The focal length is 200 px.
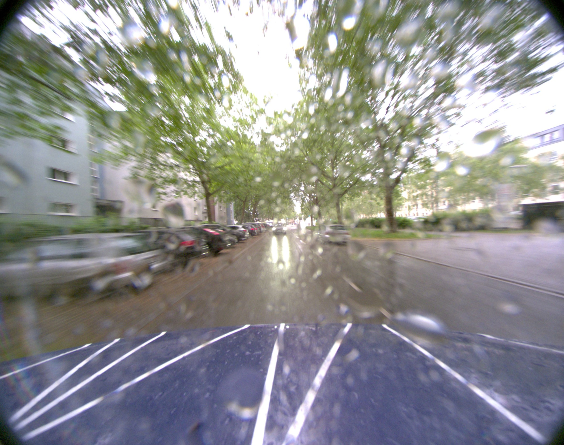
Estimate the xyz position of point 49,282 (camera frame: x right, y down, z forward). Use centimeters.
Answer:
(-461, 113, 391)

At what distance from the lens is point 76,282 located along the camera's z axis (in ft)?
12.9

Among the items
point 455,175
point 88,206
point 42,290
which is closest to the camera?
point 42,290

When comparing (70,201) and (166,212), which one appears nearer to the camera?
(70,201)

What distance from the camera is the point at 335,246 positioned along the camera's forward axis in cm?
1185

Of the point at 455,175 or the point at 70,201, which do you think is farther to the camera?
the point at 455,175

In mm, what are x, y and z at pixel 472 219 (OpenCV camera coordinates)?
(14806, -393, 15483)

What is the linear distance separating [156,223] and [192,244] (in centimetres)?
2036

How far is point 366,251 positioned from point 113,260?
9889 mm

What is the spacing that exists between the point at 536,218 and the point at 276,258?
17.8m

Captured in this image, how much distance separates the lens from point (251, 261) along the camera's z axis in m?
8.82

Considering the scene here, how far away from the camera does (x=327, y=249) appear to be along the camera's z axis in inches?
441

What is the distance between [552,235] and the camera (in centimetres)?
1035

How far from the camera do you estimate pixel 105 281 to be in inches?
157

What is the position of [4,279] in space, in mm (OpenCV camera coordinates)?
(-5489, 1089, 3905)

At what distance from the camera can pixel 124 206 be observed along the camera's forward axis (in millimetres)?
22526

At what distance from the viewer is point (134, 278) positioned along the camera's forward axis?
437cm

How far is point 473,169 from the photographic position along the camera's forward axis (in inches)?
1056

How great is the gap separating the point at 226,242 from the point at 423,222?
19.7 metres

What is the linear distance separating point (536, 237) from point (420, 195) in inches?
1407

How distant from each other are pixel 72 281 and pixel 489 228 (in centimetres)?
2276

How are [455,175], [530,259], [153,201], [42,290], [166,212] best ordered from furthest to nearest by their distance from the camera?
[455,175] → [166,212] → [153,201] → [530,259] → [42,290]

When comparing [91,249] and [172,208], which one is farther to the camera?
[172,208]
